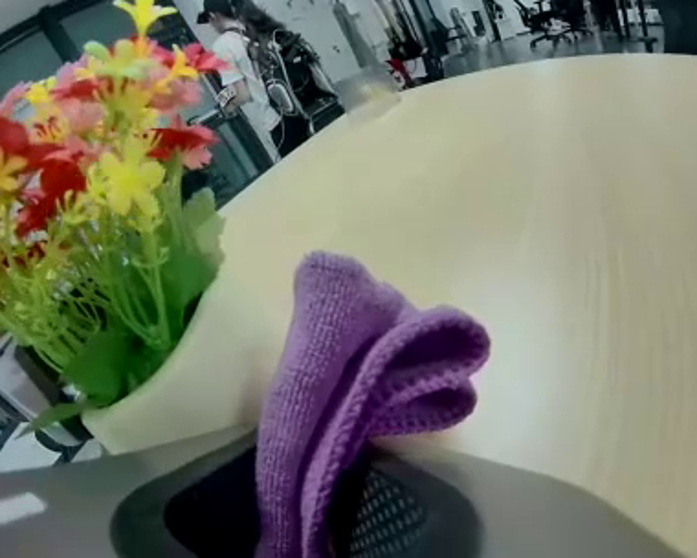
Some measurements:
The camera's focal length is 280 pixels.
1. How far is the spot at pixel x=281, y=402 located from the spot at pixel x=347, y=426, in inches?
0.8 in
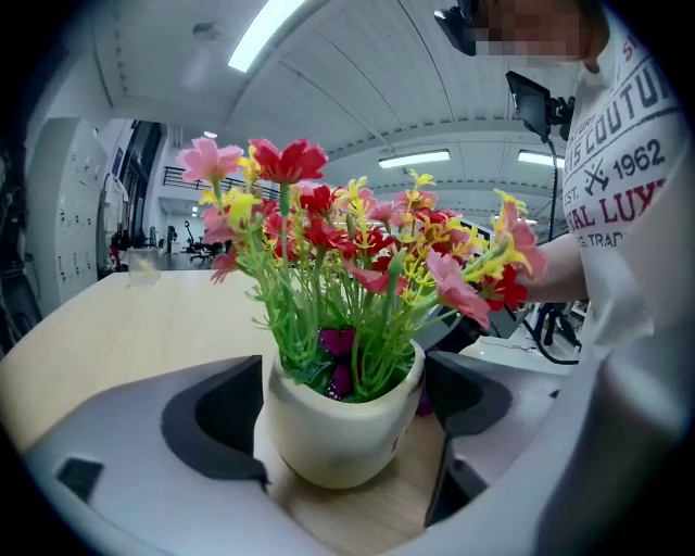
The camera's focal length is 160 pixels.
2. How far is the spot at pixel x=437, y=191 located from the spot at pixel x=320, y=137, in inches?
124.3 in
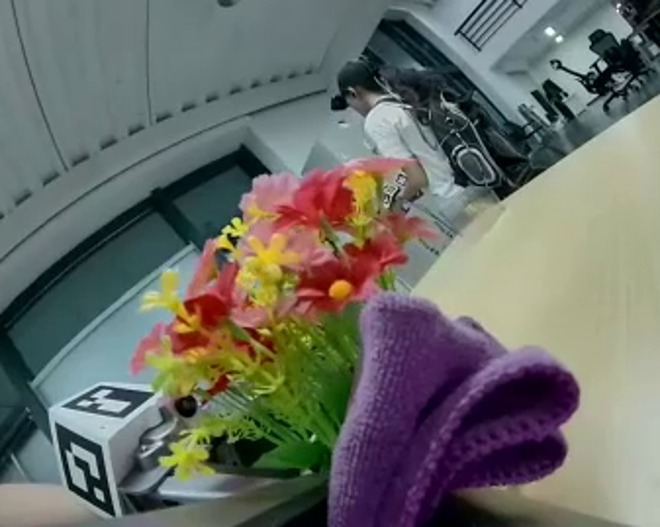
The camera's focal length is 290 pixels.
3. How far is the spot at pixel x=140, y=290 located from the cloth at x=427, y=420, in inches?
108.0 in
